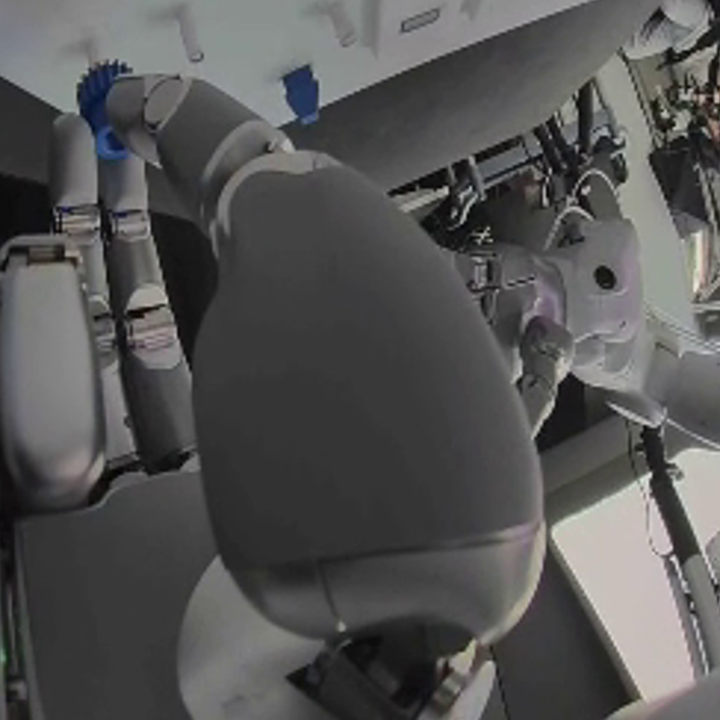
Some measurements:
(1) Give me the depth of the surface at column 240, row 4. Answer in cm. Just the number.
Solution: 12.7
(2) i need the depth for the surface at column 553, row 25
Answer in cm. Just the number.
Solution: 28.9
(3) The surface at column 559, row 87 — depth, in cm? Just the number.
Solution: 48.5
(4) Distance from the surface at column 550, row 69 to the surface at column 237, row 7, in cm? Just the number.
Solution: 41.3
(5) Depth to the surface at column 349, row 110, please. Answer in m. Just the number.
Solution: 0.296
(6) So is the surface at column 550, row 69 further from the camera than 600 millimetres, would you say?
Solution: no
